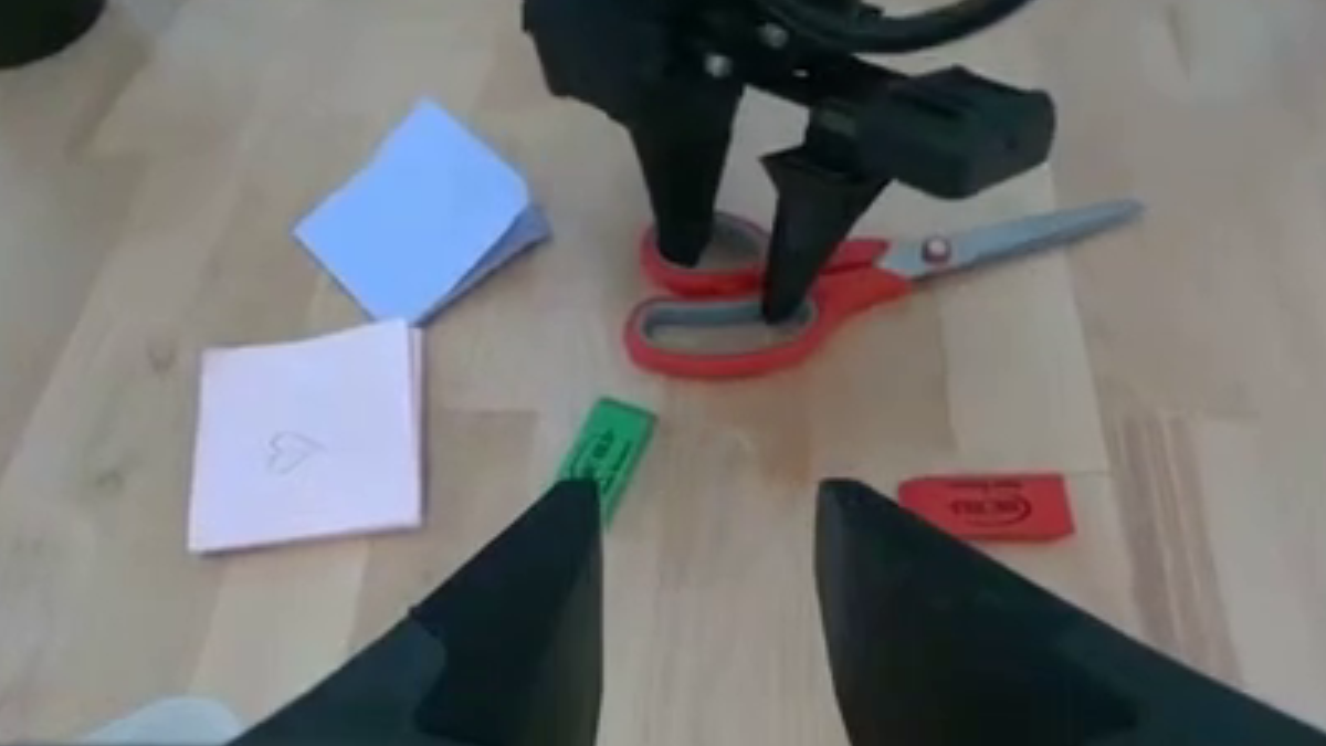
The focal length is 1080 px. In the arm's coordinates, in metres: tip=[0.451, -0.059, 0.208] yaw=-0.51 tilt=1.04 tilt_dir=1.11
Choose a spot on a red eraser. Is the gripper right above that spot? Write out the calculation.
Red eraser: pixel (979, 505)
Going straight down, the gripper lands: below the image
Error right in the image ≈ 0.085 m
Error up in the image ≈ 0.115 m
Image right, in the arm's axes = (cos(yaw), sin(yaw)) = (cos(-0.51), sin(-0.51)) = (0.873, -0.488)
Image up, in the arm's axes = (-sin(yaw), cos(yaw)) = (0.488, 0.873)
Move = error right × image right + error up × image up = 0.085 × (0.873, -0.488) + 0.115 × (0.488, 0.873) = (0.130, 0.059) m
Goal = tip + move = (0.451, -0.059) + (0.130, 0.059) = (0.581, 0.000) m
Distance to move = √(0.130² + 0.059²) = 0.143 m
Lined up (within 0.02 m)? 0.143 ≥ 0.02, so no
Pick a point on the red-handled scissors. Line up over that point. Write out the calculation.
Red-handled scissors: pixel (697, 336)
Going straight down, the gripper lands: below the image
Error right in the image ≈ 0.002 m
Error up in the image ≈ 0.190 m
Image right, in the arm's axes = (cos(yaw), sin(yaw)) = (cos(-0.51), sin(-0.51)) = (0.873, -0.488)
Image up, in the arm's axes = (-sin(yaw), cos(yaw)) = (0.488, 0.873)
Move = error right × image right + error up × image up = 0.002 × (0.873, -0.488) + 0.190 × (0.488, 0.873) = (0.094, 0.165) m
Goal = tip + move = (0.451, -0.059) + (0.094, 0.165) = (0.545, 0.106) m
Distance to move = √(0.094² + 0.165²) = 0.190 m
Already lined up (within 0.02 m)? 0.190 ≥ 0.02, so no
